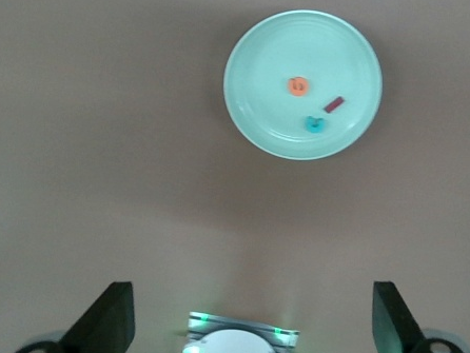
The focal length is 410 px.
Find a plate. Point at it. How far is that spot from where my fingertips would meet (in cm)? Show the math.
Where the fingertips would meet: at (254, 290), depth ≈ 16.4 cm
Plate: at (301, 78), depth ≈ 53.5 cm
Ahead = object depth − fingertip depth = 53.5 − 16.4 = 37.1 cm
Right of the fingertips ≈ 3.8 cm
Down from the fingertips ≈ -13.8 cm
Total distance = √(ahead² + right² + down²) = √(37.1² + 3.8² + (-13.8)²) = 39.8 cm
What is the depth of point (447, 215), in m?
0.620
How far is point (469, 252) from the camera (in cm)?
64.8
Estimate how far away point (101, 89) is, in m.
0.552
